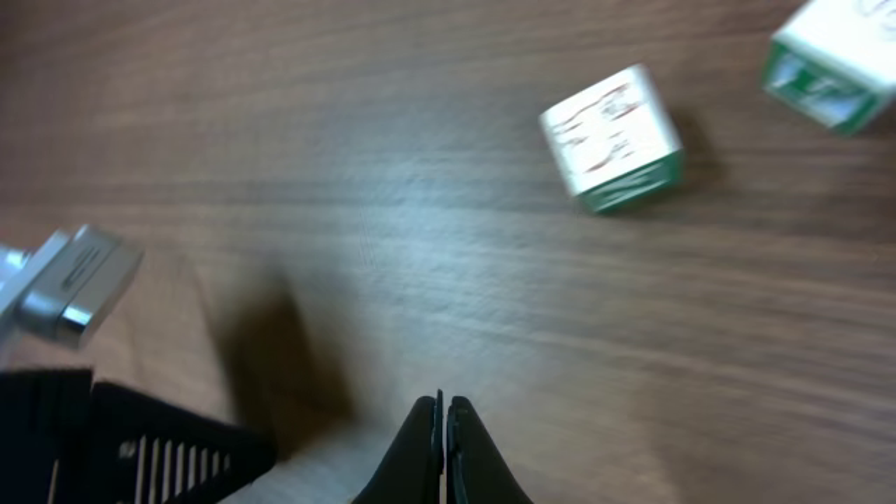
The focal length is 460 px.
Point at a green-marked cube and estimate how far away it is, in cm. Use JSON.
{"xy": [613, 142], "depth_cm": 13.4}
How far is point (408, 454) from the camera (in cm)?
6.7
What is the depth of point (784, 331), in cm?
13.5
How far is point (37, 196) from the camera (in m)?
0.376
